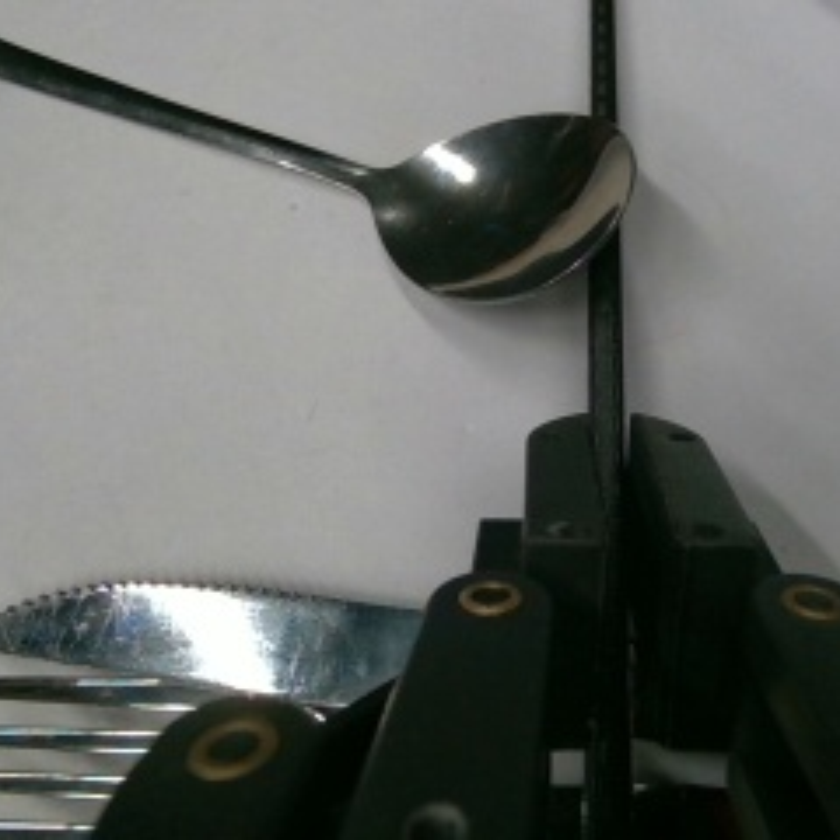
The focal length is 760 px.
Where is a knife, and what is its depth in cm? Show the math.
Position in the image: (204, 635)
Edges: (183, 677), (193, 586)
Span in pixels = √((193 - 183)² + (677 - 586)²) = 92 px
Real span ≈ 1.3 cm
Depth = focal length × real span / span in pixels = 760 × 1.3 / 92 = 10.7 cm
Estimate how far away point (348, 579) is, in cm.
11.4
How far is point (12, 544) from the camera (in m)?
0.121
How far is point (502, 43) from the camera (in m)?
0.148
